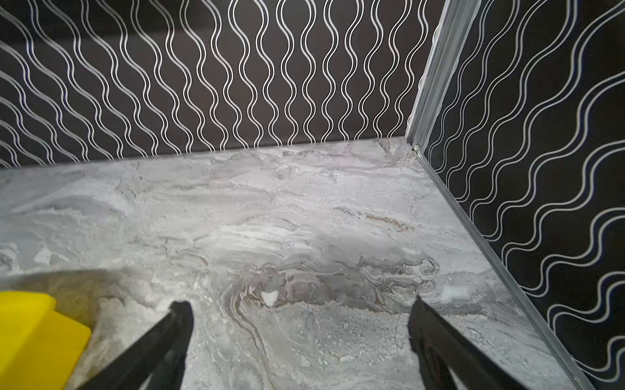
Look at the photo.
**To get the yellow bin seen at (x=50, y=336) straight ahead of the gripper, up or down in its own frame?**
down

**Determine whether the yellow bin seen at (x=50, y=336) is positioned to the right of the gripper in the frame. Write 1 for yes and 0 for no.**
0

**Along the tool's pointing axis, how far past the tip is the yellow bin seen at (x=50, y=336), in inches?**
~2.6 in

